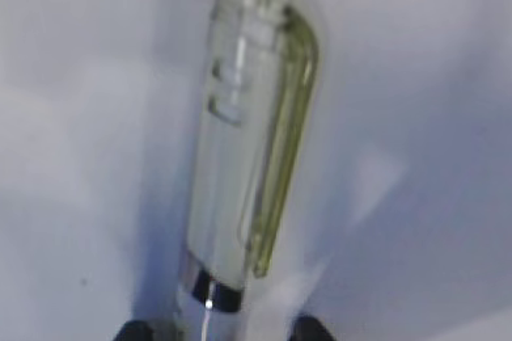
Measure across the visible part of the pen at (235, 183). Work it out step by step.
Actual span ≈ 1.5 cm
Edges: (193, 178), (287, 190)
Apparent span = √((287 − 193)² + (190 − 178)²) = 95 px
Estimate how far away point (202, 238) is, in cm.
10.1
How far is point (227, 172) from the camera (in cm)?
9.5
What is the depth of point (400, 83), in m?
0.095
